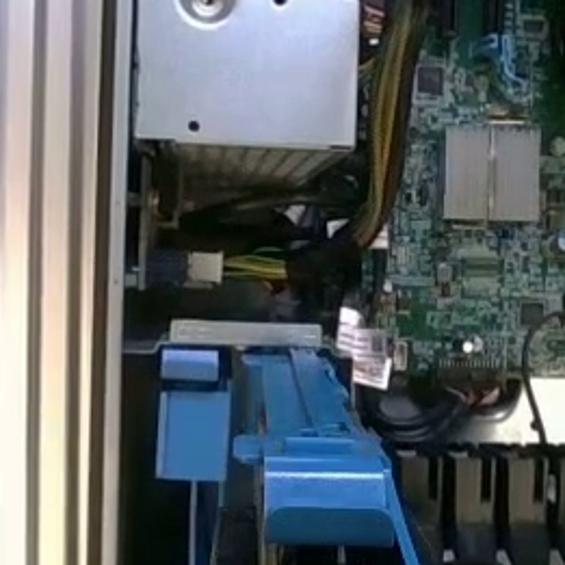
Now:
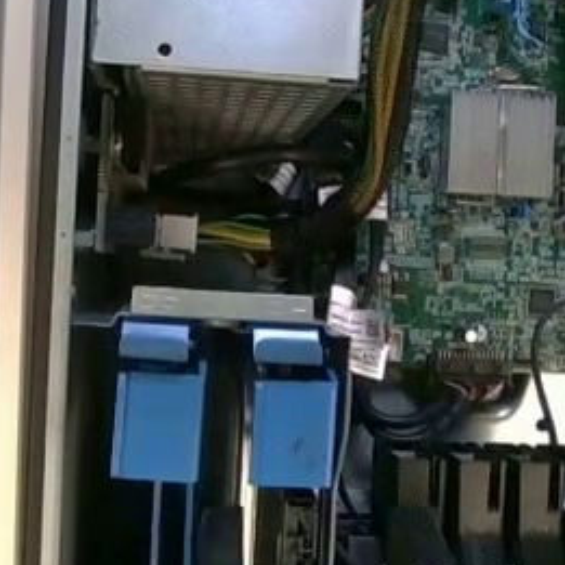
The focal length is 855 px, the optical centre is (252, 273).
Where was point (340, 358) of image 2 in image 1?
[346, 376]
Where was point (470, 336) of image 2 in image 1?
[467, 347]
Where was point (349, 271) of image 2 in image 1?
[357, 292]
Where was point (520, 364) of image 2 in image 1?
[513, 371]
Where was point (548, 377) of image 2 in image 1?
[539, 382]
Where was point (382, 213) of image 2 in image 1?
[383, 242]
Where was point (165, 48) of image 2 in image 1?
[194, 125]
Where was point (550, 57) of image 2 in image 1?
[535, 93]
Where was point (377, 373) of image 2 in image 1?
[382, 383]
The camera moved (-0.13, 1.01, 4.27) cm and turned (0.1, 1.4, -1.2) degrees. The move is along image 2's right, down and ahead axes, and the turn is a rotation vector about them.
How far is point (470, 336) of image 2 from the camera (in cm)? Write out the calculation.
Same point in image 1: (467, 347)
Lens distortion: small
With the camera's turn undone = (467, 347) rotated by (-0.1, -1.4, 1.2) degrees = (443, 352)
Disparity in x = 443 - 470 = -27 px
Pixels from centre = 443 - 252 = 191 px
Depth = (focal length · move right - pixels from centre · move ahead) / disparity = (855 · (-0.13) - 191 · 4.27) / (-27) = (-111.15 - 815.57) / (-27) = -926.72 / (-27) = 34.3 cm
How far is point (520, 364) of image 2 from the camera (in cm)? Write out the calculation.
Same point in image 1: (513, 371)
Lens distortion: small
With the camera's turn undone = (513, 371) rotated by (-0.1, -1.4, 1.2) degrees = (488, 377)
Disparity in x = 488 - 520 = -32 px
Pixels from centre = 488 - 252 = 236 px
Depth = (focal length · move right - pixels from centre · move ahead) / disparity = (855 · (-0.13) - 236 · 4.27) / (-32) = (-111.15 - 1007.72) / (-32) = -1118.87 / (-32) = 35.0 cm
